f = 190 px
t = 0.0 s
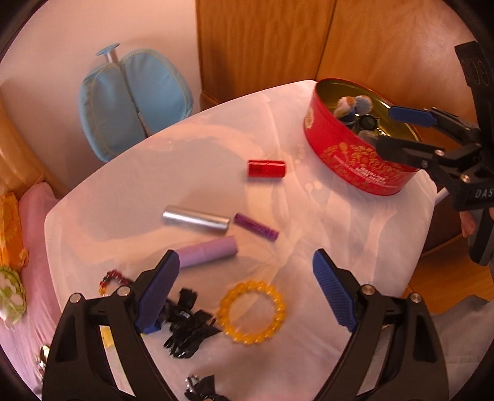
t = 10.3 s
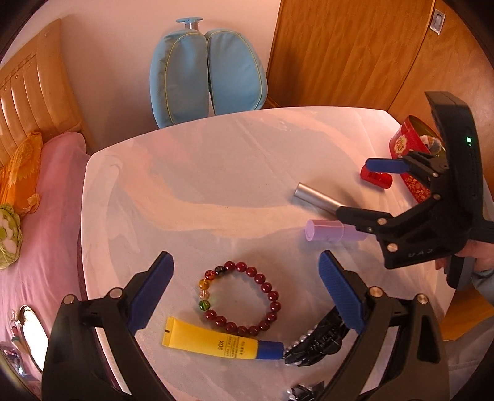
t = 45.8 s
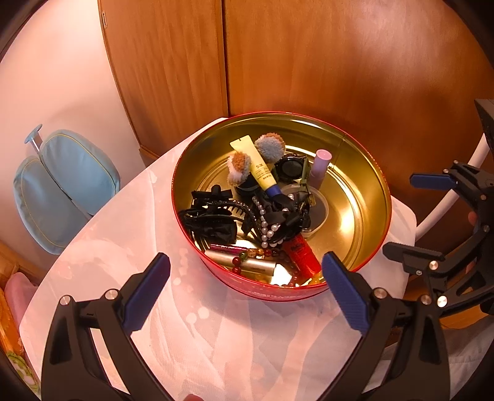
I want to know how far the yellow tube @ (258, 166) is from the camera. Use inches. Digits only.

9.0

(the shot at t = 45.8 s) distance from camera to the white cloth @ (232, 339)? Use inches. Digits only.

6.7

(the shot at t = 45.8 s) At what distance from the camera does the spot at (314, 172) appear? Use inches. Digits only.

9.8

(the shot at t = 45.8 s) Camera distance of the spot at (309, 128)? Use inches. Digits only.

11.2

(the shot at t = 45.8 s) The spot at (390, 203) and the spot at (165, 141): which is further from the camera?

spot at (165, 141)

